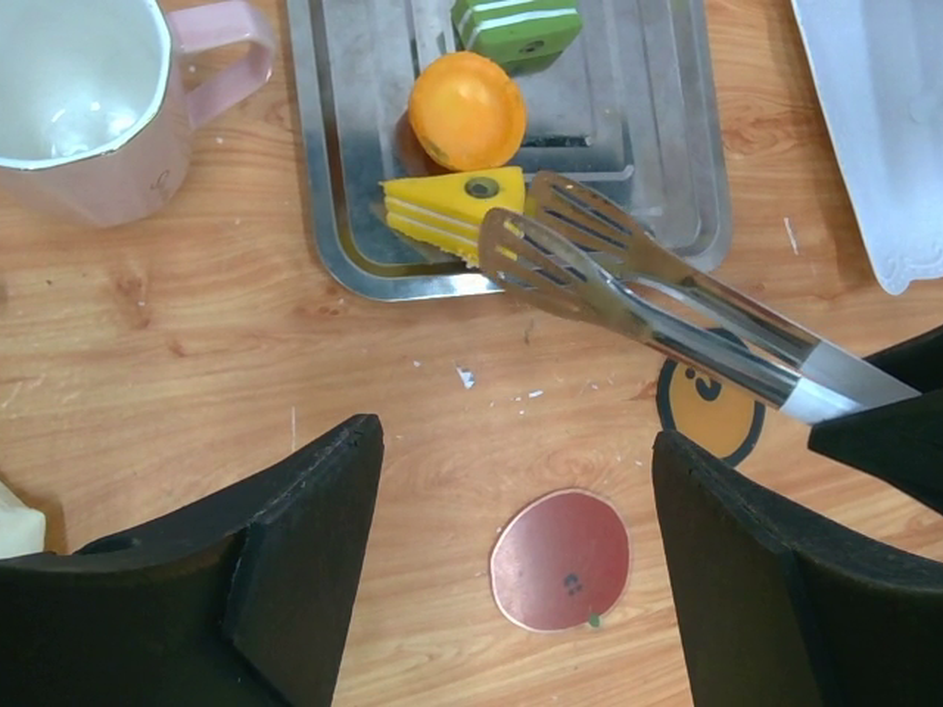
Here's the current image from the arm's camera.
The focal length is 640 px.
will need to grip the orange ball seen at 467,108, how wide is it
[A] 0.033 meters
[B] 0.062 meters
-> B
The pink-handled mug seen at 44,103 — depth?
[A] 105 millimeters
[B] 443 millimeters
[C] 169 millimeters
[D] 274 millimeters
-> D
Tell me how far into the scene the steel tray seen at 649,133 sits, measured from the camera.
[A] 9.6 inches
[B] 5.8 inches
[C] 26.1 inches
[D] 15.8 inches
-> D
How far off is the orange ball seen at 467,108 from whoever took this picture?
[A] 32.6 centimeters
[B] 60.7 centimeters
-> A
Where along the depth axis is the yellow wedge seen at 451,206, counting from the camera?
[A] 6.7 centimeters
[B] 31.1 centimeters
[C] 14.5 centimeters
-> B
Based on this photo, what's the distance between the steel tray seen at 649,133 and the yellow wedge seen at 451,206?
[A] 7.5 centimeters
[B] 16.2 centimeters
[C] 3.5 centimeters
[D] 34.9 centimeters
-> B
